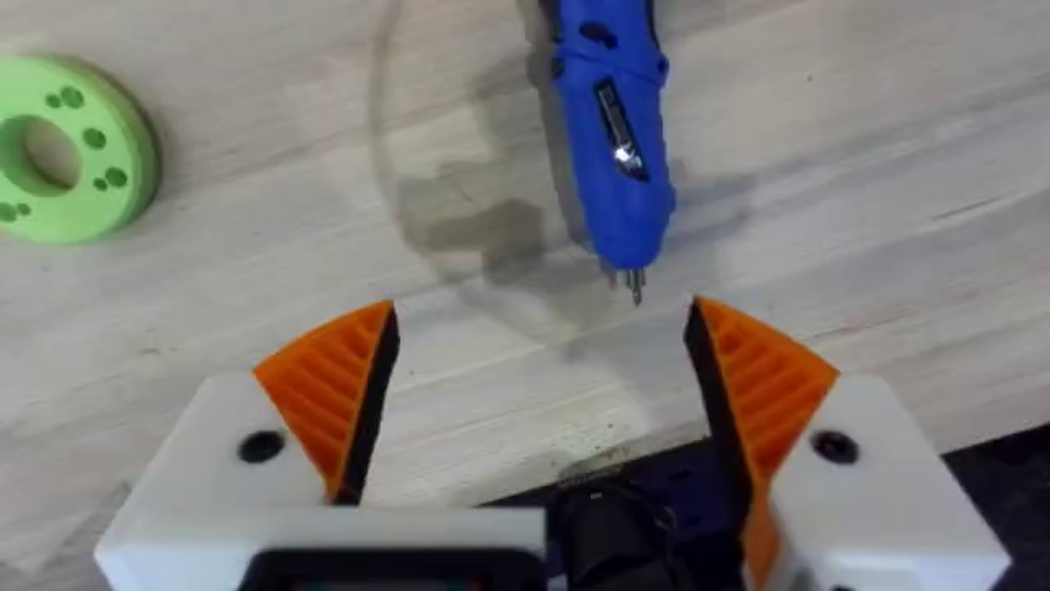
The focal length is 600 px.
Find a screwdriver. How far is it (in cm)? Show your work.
Pixel: (611, 66)
Edge pixels: (571, 155), (664, 140)
Size in pixels = √((664 − 571)² + (155 − 140)²) = 94 px
Actual size ≈ 4.4 cm
Distance = focal length × actual size / size in pixels = 600 × 4.4 / 94 = 28.1 cm
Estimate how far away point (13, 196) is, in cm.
28.7
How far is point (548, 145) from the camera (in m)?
0.319
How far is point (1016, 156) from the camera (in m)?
0.341
